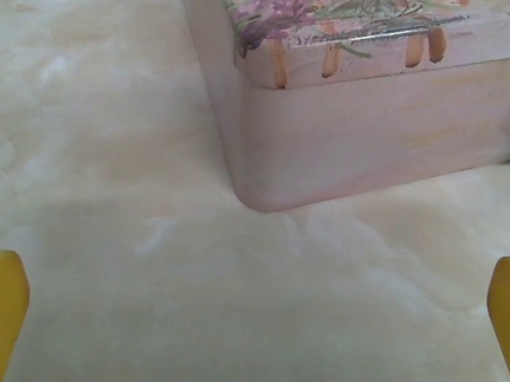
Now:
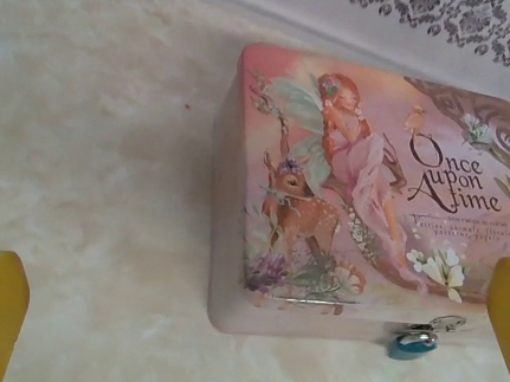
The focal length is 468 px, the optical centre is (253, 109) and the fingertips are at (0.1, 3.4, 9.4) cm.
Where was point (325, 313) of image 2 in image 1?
[415, 65]
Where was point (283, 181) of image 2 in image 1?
out of view
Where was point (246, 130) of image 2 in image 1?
out of view
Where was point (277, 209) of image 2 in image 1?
out of view
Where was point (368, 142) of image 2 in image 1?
out of view
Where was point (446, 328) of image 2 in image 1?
out of view
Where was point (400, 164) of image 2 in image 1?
out of view
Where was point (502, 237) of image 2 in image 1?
out of view
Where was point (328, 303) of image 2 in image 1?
[413, 32]
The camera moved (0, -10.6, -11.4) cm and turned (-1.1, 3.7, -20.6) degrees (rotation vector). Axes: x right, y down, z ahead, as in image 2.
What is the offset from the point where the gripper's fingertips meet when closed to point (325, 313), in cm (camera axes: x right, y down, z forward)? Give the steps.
In image 1: (415, 65)
Lens distortion: small
Corrected for the turn = (415, 65) rotated by (1.1, -3.7, 20.6) degrees = (389, 110)
Disparity in y = 110 - 313 = -203 px
Pixels from centre = 110 - 109 = 1 px
Depth = (focal length * move down - pixels from centre * move ahead) / disparity = (468 * (-10.6) - 1 * (-11.4)) / (-203) = (-4960.8 - (-11.4)) / (-203) = -4949.4 / (-203) = 24.4 cm
Right of the camera ~ 3.8 cm
Down from the camera ~ 10.8 cm
Offset = (right, down, depth) - fingertips = (3.8, 10.8, 24.4) - (0.1, 3.4, 9.4) = (3.7, 7.4, 15.0) cm
Is that point where the fingertips would close? no
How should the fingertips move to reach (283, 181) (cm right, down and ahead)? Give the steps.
In image 1: out of view, so can't triangulate
Depth ~ 26.9 cm
Right of the camera = (x - centre x) * depth / focal length = (283 - 253) * 26.9 / 468 = 1.7 cm
Down from the camera = (y - centre y) * depth / focal length = (181 - 109) * 26.9 / 468 = 4.1 cm
Offset = (right, down, depth) - fingertips = (1.7, 4.1, 26.9) - (0.1, 3.4, 9.4) = (1.6, 0.7, 17.5) cm
Is that point where the fingertips would close? no
